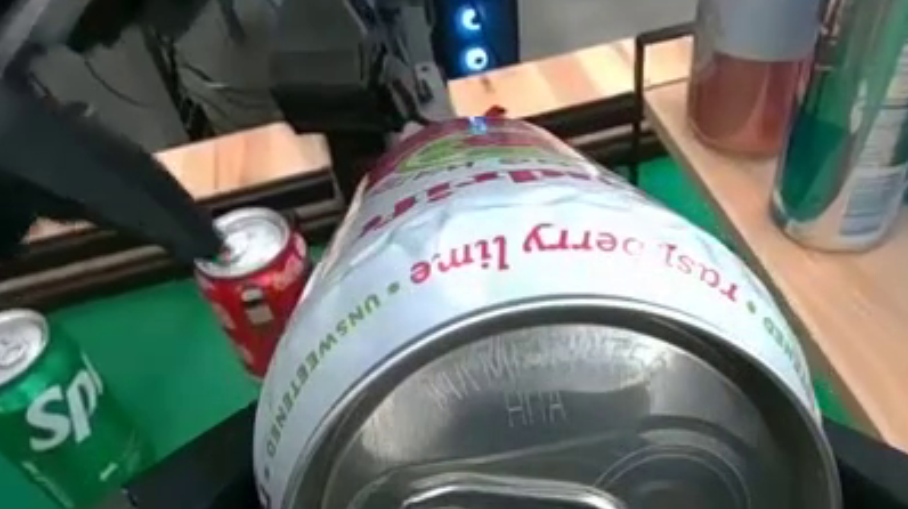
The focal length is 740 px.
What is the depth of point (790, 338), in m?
0.076
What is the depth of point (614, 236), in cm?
7.2
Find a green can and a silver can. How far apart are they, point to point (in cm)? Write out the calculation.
Green can: pixel (35, 398), depth ≈ 37.6 cm
Silver can: pixel (546, 471), depth ≈ 7.0 cm
Gap in the image plane ≈ 22.9 cm
Depth gap = 37.6 - 7.0 = 30.6 cm
Distance = √(gap in the image plane² + depth gap²) = √(22.9² + 30.6²) = 38.2 cm
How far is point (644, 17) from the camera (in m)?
2.292
